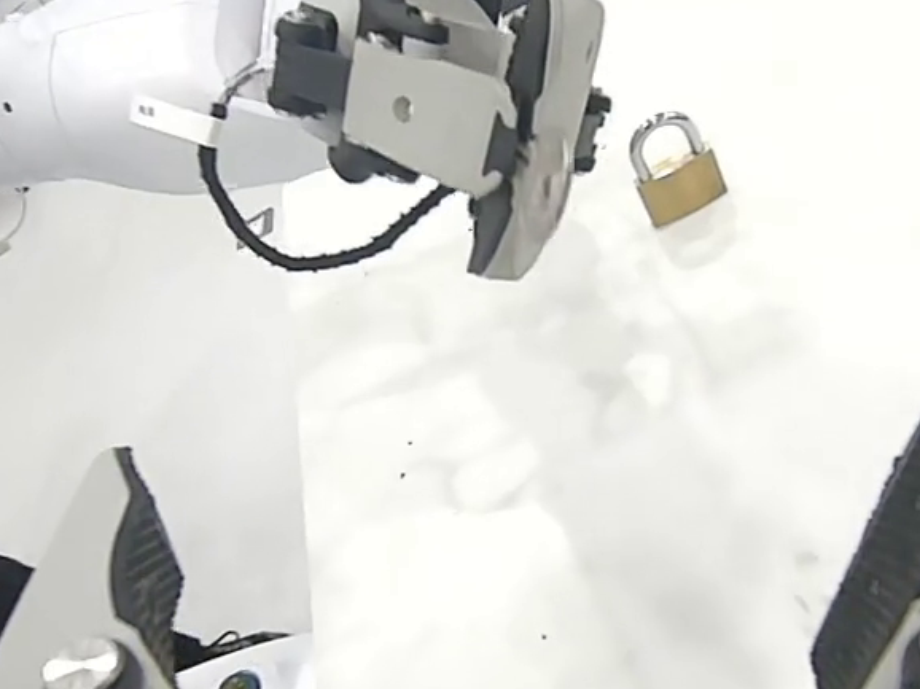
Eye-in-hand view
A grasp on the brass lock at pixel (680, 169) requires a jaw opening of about 4 cm.
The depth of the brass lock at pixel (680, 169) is 40 cm.
